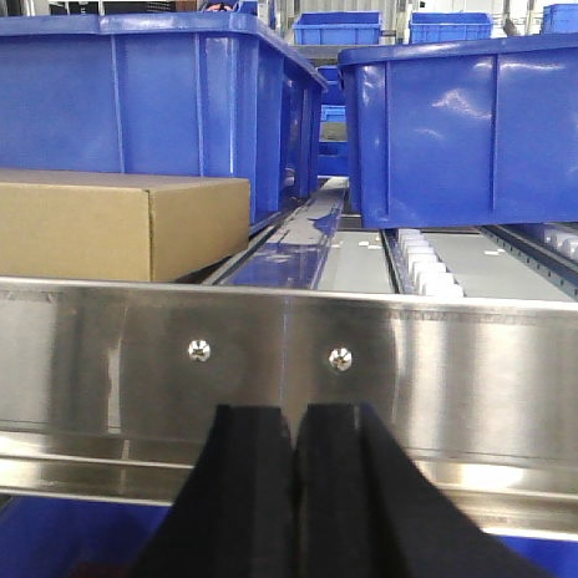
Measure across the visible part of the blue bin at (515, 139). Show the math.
Real size ≈ 17.2 cm
Endpoints: (512, 37), (518, 221)
Apparent size = √((518 − 512)² + (221 − 37)²) = 184 px
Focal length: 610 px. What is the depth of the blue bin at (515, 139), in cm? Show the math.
Depth = focal length × real size / apparent size = 610 × 17.2 / 184 = 57.0 cm
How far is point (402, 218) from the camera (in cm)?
62.7
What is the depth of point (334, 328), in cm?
24.5
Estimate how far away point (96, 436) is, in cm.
26.2
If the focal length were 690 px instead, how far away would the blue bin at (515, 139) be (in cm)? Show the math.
Depth = focal length × real size / apparent size = 690 × 17.2 / 184 = 64.5 cm
